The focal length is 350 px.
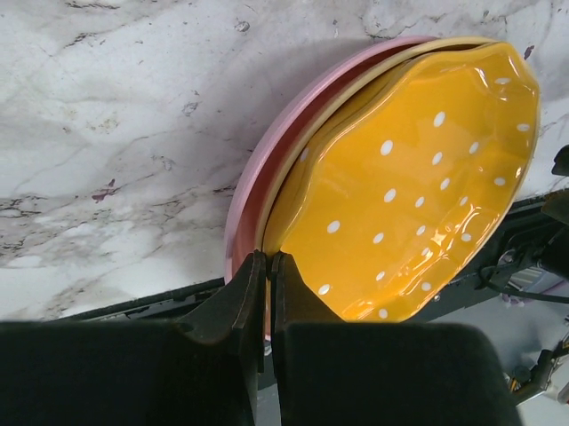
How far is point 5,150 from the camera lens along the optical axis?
0.14 m

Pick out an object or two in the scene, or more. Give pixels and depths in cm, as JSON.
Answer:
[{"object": "pink plate", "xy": [249, 185], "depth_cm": 15.4}]

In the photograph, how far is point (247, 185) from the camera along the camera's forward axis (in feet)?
0.51

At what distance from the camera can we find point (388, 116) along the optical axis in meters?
0.17

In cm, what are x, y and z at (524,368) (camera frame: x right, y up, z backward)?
(48.1, -30.8, -70.0)

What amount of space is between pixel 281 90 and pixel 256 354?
0.14 meters

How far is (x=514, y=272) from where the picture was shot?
0.44 meters

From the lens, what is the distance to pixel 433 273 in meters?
0.25

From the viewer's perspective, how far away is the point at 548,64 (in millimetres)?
262

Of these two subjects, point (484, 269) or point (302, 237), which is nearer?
point (302, 237)

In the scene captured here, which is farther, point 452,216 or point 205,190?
point 452,216

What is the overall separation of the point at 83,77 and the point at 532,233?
0.45 m

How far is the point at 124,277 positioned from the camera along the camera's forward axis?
0.661 ft

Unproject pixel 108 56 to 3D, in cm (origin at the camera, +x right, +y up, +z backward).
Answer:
(-7.4, 6.6, -14.2)

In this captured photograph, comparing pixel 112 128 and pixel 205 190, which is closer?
pixel 112 128

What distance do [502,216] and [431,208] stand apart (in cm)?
5.0

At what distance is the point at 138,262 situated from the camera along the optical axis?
0.20 metres

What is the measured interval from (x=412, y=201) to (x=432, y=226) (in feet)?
0.13
